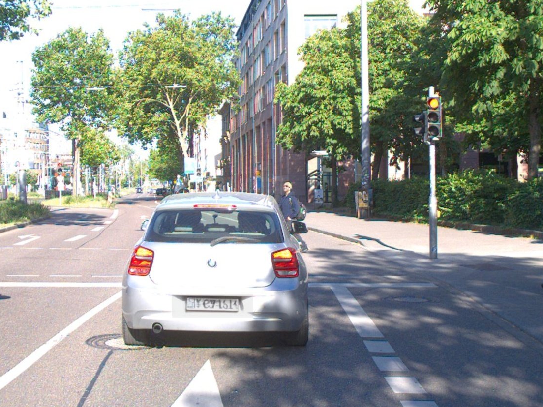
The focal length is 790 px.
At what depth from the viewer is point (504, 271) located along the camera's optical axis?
14.2m

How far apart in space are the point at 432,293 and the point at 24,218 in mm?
22794

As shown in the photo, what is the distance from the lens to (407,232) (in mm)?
24096

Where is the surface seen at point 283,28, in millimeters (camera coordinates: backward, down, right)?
(-63728, -13403, 953)

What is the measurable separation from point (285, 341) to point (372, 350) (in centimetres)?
80

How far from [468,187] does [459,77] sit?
340cm

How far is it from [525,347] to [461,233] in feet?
51.6

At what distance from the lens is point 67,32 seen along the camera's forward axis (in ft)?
204

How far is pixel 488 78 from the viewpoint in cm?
2329

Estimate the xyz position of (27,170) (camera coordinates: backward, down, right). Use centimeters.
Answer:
(-4136, -167, -1289)

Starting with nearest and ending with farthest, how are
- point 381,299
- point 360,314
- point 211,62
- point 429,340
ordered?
point 429,340
point 360,314
point 381,299
point 211,62

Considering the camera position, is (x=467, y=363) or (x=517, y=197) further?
(x=517, y=197)

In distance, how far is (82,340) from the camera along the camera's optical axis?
7681mm

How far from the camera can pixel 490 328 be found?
8743 mm

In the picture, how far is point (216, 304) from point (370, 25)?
111 feet

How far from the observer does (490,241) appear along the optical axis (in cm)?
2055

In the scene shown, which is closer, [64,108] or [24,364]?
[24,364]

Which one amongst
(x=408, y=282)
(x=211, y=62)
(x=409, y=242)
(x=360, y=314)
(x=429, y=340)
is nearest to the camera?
(x=429, y=340)

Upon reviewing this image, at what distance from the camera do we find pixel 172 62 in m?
78.9

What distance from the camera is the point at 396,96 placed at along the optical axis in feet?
124

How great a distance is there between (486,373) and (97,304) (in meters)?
5.10

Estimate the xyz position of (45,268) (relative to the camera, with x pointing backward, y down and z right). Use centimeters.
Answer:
(-1433, 113, -413)

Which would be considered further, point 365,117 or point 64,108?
point 64,108
